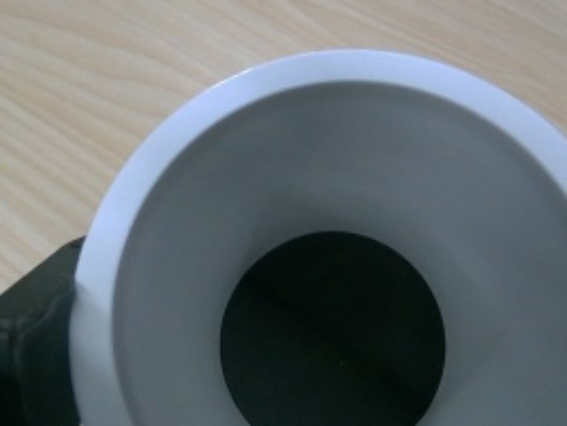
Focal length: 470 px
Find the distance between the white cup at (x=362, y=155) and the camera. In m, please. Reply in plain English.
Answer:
The camera sees the white cup at (x=362, y=155) at a depth of 0.10 metres.
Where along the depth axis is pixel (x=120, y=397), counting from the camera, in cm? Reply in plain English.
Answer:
From the lens, pixel (x=120, y=397) is about 7 centimetres away.
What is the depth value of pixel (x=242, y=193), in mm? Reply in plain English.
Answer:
From the lens, pixel (x=242, y=193) is about 99 millimetres away.
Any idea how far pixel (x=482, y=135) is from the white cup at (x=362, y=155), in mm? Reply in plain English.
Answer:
Going straight from pixel (x=482, y=135) to the white cup at (x=362, y=155) covers 25 millimetres.
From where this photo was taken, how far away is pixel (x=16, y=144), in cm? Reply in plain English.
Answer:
The distance between the lens and pixel (x=16, y=144) is 19 centimetres.
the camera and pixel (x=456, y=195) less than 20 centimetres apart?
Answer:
yes
